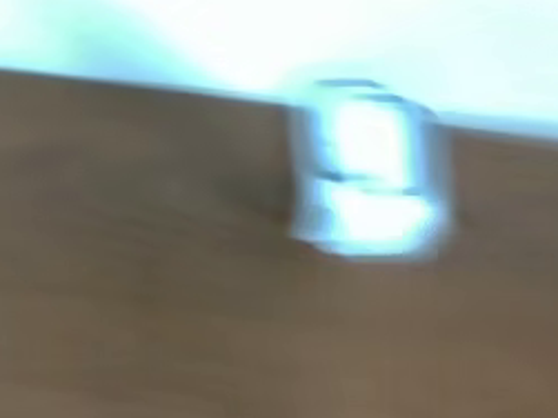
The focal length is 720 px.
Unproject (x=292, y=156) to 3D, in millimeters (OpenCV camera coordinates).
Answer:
(11, -48, 659)

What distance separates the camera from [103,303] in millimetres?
549

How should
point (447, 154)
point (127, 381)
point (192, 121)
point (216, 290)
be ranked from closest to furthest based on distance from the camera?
1. point (127, 381)
2. point (216, 290)
3. point (192, 121)
4. point (447, 154)

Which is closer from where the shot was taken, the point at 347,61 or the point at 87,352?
the point at 87,352

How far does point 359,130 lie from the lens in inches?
22.91

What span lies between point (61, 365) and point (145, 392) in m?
0.06

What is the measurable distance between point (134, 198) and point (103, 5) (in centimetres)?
15.9

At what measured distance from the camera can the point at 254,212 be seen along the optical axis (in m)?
0.62

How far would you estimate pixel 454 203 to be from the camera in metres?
0.68

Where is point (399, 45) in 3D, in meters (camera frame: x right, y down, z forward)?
(0.099, -0.137, 0.606)

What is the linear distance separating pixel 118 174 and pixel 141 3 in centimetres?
14.6

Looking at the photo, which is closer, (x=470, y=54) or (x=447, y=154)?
(x=470, y=54)

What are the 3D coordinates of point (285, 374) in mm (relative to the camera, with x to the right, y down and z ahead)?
(4, 125, 559)

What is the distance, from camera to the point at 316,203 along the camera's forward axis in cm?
62.5

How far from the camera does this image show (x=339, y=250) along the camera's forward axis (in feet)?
2.00

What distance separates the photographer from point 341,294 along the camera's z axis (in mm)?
604

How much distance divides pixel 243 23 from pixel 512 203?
0.31 meters

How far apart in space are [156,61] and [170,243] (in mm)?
156

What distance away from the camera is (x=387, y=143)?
0.59m

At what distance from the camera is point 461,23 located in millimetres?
587

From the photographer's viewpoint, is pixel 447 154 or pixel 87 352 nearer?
pixel 87 352

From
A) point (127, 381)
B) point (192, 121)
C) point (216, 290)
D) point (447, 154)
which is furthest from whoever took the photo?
point (447, 154)

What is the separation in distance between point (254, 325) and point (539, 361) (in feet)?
0.79
